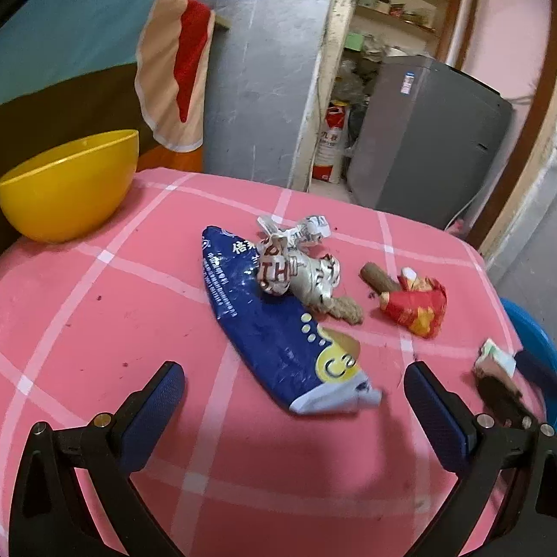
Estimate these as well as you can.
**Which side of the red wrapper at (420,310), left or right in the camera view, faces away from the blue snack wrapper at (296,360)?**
right

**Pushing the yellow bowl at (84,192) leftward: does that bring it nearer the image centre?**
no

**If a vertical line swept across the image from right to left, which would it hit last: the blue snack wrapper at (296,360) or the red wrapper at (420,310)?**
the blue snack wrapper

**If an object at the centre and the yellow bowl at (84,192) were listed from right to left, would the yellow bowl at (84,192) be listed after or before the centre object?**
after

